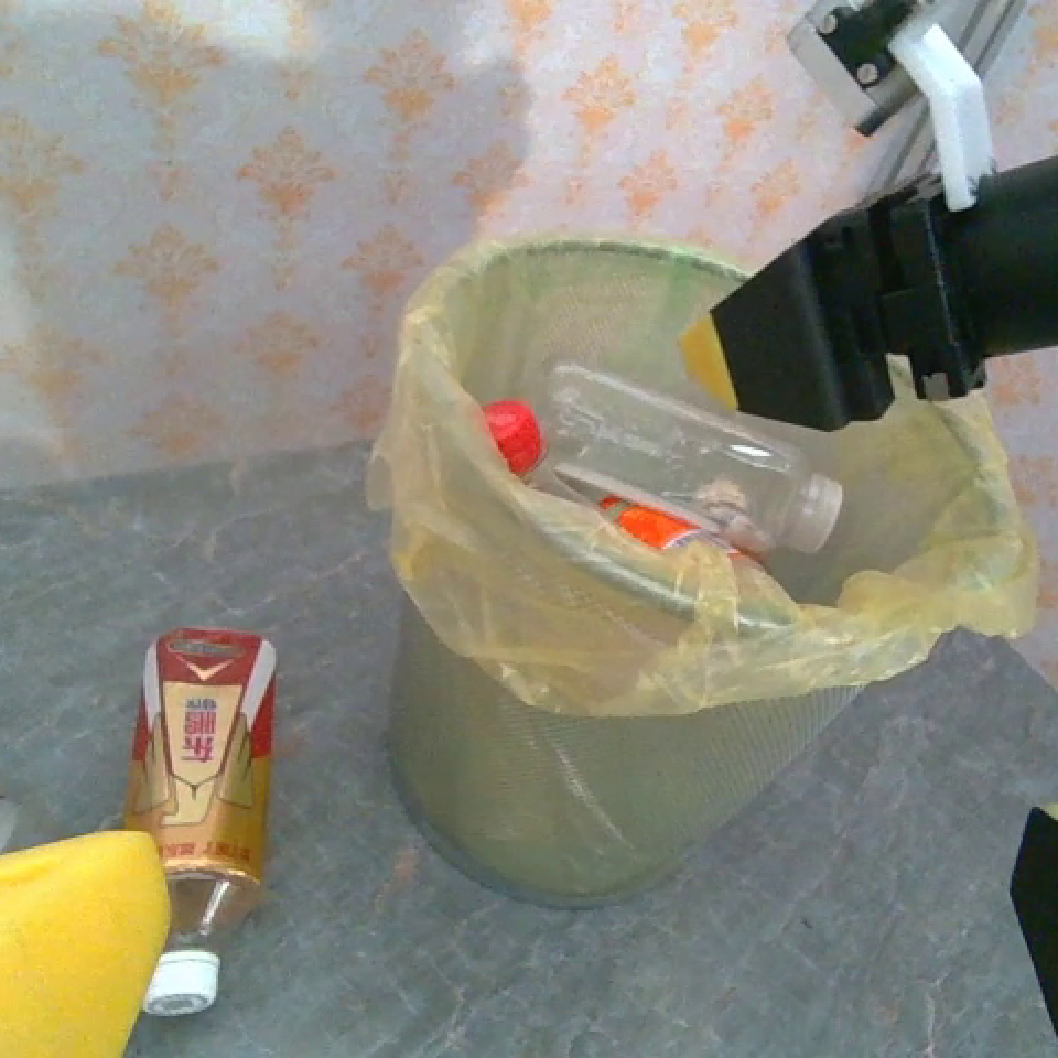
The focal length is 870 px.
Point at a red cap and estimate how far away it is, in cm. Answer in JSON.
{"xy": [510, 419], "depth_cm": 31.5}
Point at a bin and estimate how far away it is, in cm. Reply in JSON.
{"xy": [602, 693], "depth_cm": 29.5}
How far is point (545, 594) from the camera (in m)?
0.288
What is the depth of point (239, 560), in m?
0.588
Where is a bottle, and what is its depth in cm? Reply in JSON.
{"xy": [201, 748], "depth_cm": 41.9}
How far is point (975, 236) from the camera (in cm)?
25.1
